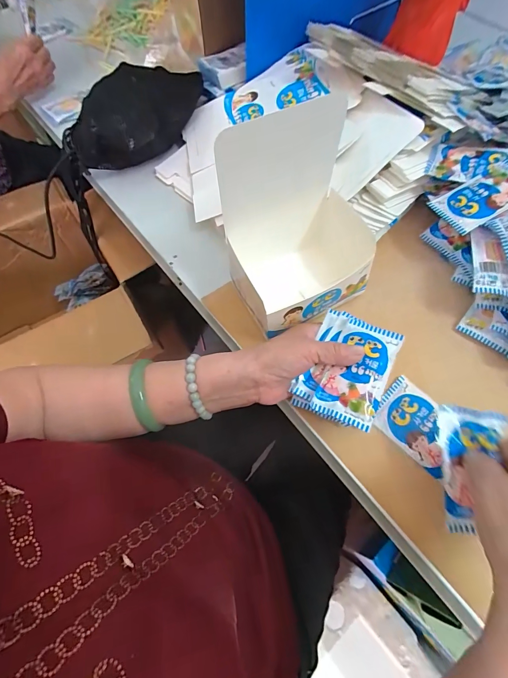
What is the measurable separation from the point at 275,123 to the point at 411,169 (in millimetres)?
237

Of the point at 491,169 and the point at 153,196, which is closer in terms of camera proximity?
the point at 491,169

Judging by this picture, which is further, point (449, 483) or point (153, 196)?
point (153, 196)

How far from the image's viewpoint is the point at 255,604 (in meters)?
0.303

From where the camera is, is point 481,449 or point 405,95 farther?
point 405,95

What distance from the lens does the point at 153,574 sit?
0.783 feet

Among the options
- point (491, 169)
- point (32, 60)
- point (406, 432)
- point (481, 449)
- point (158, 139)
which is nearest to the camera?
point (481, 449)

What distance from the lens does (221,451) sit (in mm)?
563

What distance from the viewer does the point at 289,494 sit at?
1.713ft

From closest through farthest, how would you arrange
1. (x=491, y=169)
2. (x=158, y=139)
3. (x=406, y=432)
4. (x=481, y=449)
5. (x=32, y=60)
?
(x=481, y=449) < (x=406, y=432) < (x=491, y=169) < (x=158, y=139) < (x=32, y=60)

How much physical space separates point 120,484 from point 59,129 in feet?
2.189

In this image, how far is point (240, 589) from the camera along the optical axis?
286 millimetres

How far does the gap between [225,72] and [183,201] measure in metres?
0.247

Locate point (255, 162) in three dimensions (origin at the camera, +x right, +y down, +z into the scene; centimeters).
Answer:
(0.2, -18.1, 34.1)

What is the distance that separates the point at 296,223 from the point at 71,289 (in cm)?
59.1

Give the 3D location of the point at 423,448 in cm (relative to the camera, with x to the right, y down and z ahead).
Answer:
(17.3, 11.2, 34.0)

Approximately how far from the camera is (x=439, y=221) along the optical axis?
1.462 feet

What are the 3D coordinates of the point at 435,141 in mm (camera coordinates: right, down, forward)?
(245, -266, 448)

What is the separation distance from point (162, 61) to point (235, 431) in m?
0.698

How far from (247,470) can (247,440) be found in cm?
4.8

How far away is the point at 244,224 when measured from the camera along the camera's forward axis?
41.7 centimetres

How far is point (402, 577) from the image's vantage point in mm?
505

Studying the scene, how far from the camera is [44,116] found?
62.1 cm
